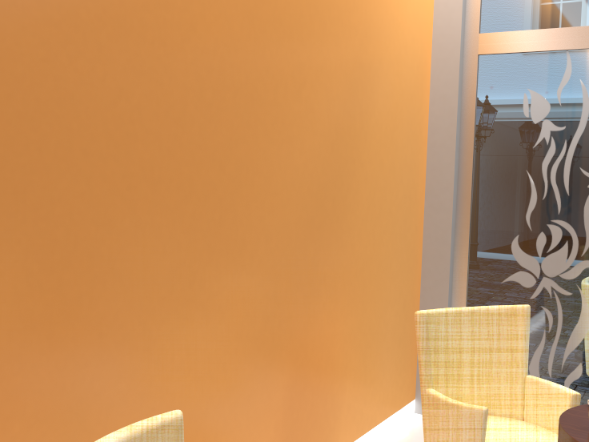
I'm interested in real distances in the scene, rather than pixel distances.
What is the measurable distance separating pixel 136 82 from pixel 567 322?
3.39 metres

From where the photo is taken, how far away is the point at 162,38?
2.47 metres

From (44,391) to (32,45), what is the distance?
1.02 metres

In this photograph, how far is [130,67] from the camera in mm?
2336

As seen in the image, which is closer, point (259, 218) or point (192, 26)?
point (192, 26)

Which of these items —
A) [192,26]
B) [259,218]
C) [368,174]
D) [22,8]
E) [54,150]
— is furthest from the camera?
[368,174]

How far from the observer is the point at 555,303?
15.3ft

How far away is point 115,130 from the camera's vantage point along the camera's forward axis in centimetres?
230

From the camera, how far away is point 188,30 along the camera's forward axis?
8.49 feet

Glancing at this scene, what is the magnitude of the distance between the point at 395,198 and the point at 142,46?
2455 mm

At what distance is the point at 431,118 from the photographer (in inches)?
194

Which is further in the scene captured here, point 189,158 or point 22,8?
point 189,158

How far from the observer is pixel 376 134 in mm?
4169

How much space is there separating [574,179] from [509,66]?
86 cm

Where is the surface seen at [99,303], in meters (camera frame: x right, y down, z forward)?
(-0.63, 0.27, 2.29)

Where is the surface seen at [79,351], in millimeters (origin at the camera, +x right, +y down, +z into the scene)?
(-677, 409, 2227)

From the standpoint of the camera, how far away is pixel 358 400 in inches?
165

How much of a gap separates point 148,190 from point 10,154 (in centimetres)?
59

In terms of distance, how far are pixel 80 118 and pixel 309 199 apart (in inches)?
60.5

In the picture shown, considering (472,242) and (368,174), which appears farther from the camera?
(472,242)

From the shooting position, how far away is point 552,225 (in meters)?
4.65

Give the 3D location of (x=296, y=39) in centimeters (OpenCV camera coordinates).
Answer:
(1, -84, 328)

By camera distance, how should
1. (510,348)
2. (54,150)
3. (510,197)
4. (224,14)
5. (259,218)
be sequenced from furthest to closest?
(510,197) > (510,348) > (259,218) > (224,14) > (54,150)
